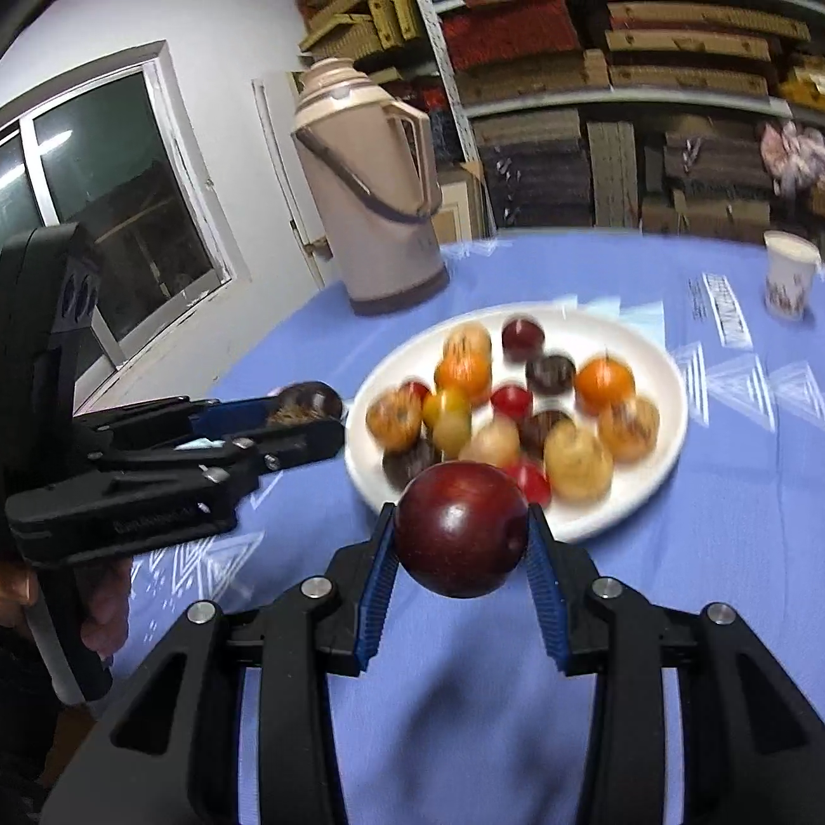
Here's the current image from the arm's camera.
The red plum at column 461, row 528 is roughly 4 centimeters across.
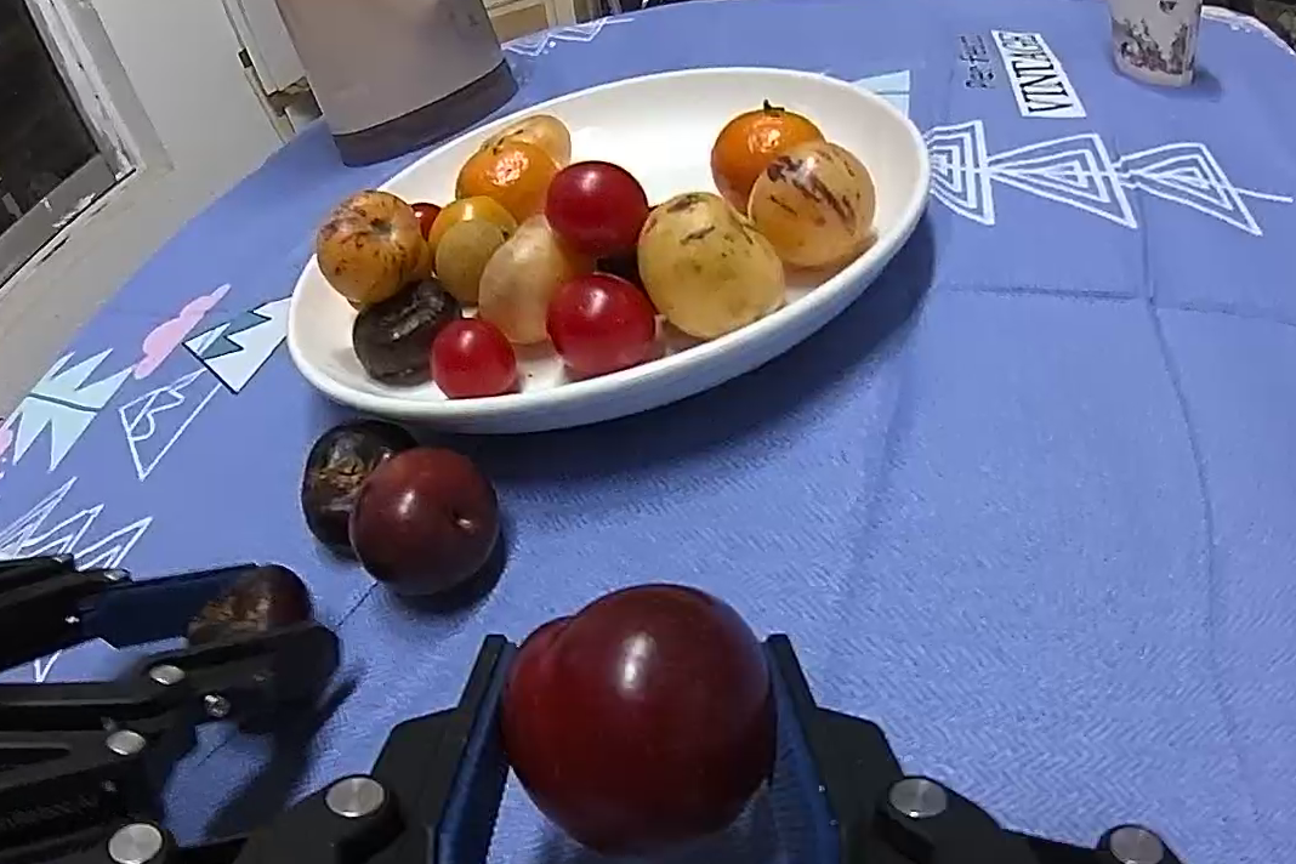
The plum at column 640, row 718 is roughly 4 centimeters across.
